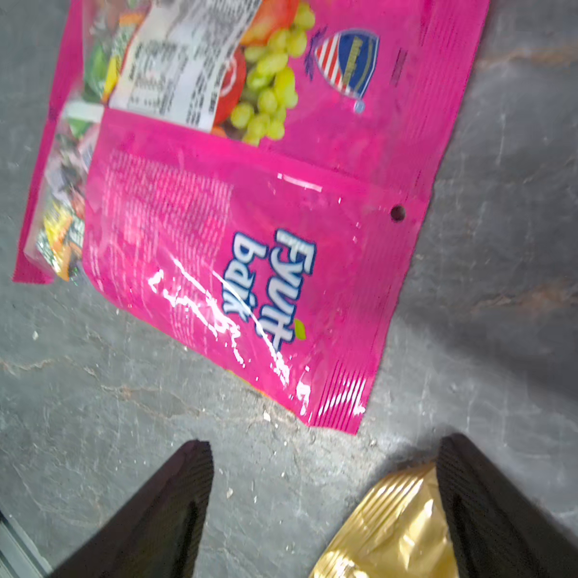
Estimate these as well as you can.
Relative to the jaws, the side-to-side position of the magenta bag at 252,247 is 1.5 inches left.
The vertical component of the magenta bag at 252,247's offset from the gripper axis, in the wrist image, is 1.1 inches up.
The distance between the lens and the magenta bag at 252,247 is 6.5 inches.
